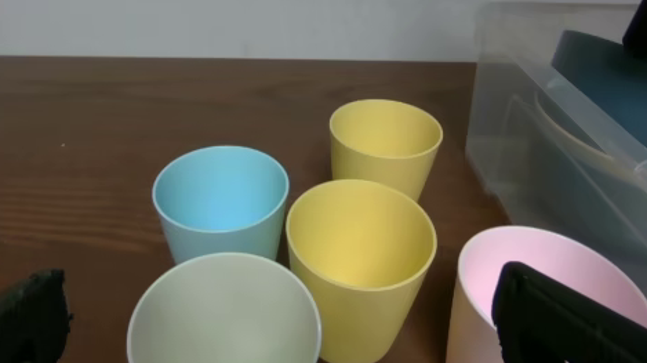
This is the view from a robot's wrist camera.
In the image, the sideways direction away from the pink cup at pixel (x=542, y=249) for the gripper is left.
To line up with the container at pixel (x=582, y=185), the gripper should sidestep right.
Along the image's vertical axis, the pink cup at pixel (x=542, y=249) is displaced from the container at pixel (x=582, y=185) in this direction: down.
